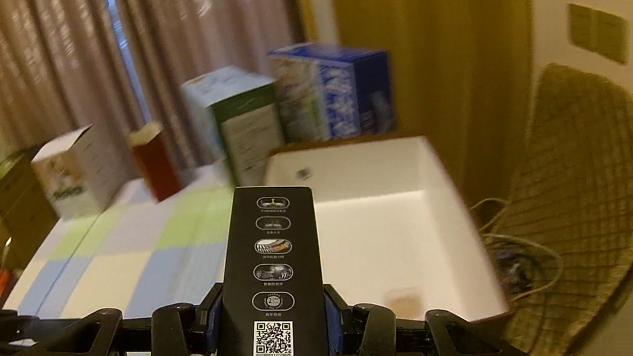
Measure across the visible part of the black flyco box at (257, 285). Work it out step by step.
Real span ≈ 3.6 cm
Opposite edges: (223, 285), (322, 285)
Span in the image = 322 - 223 = 99 px
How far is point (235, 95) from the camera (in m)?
0.522
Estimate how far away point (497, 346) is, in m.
0.063
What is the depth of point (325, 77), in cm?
53.9
